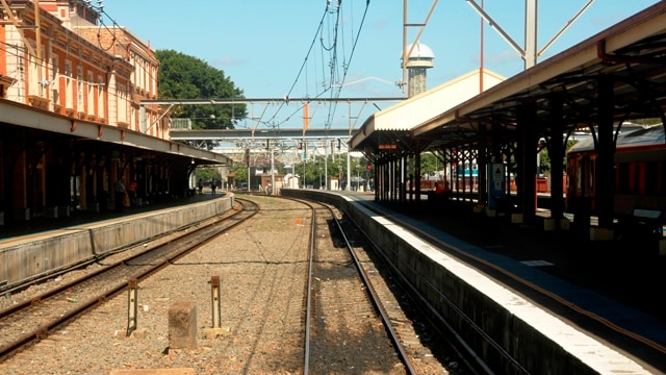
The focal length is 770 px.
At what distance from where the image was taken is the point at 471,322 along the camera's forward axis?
9391 mm

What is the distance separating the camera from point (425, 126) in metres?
26.3

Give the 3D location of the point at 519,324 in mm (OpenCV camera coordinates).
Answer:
(1806, 1323, 7402)

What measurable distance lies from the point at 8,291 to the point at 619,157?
59.9 feet

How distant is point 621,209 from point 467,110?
7.13 m

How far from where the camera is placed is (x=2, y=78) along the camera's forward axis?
28.2m

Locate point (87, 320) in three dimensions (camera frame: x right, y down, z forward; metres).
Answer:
(-3.93, 2.13, 12.27)

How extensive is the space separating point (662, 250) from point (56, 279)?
41.4 feet

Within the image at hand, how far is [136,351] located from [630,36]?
7.62 metres

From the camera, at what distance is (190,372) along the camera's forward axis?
8.52 meters

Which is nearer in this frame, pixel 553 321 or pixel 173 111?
pixel 553 321

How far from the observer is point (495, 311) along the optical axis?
8.30 metres

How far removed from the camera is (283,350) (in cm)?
1027

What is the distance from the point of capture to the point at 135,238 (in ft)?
83.6

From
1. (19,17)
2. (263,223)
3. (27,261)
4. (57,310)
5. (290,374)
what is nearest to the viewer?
(290,374)

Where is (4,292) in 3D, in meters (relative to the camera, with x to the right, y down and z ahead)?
(-6.15, 1.96, 14.35)

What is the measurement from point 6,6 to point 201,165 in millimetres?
39206

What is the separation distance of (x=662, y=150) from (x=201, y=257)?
13334mm

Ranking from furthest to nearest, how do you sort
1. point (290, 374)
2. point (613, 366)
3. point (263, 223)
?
1. point (263, 223)
2. point (290, 374)
3. point (613, 366)

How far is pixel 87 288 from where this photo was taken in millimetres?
15945

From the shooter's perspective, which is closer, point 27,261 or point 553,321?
point 553,321

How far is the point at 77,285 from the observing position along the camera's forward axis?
52.9 feet

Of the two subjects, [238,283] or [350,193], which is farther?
[350,193]
